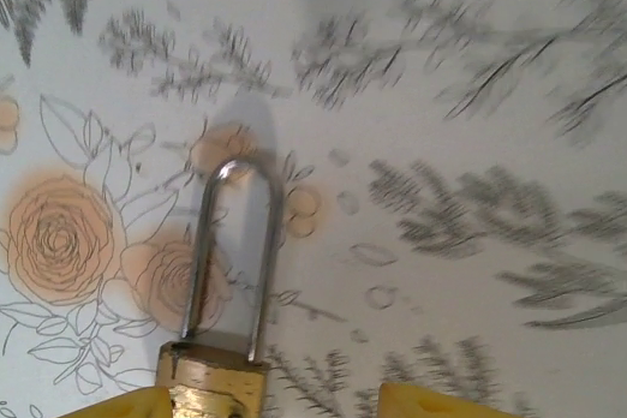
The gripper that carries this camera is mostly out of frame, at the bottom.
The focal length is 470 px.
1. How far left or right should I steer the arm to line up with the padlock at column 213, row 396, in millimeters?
Estimate: 16 mm to the left.
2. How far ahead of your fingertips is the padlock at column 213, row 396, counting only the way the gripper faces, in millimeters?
23 mm from the fingertips.
